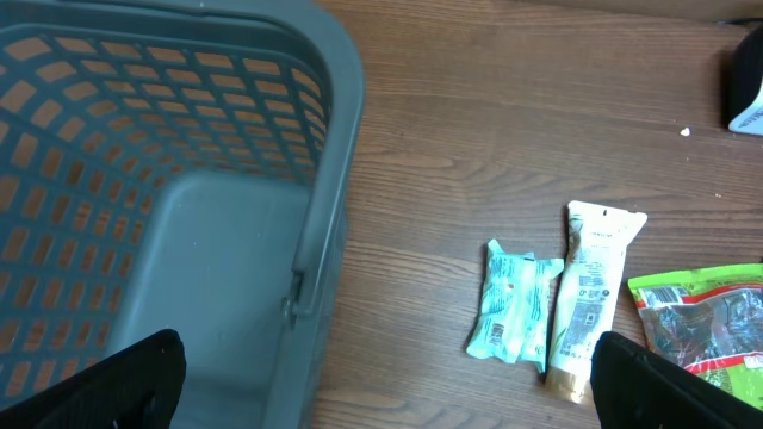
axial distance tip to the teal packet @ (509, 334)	23 cm.
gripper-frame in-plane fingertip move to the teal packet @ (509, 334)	Right 13 cm / down 21 cm.
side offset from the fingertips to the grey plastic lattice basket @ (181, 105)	Left 17 cm.
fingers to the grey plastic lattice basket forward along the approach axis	26 cm.
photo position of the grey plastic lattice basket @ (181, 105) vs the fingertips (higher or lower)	Higher.
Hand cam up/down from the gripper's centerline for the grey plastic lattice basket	Up.
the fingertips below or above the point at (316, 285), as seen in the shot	Below.
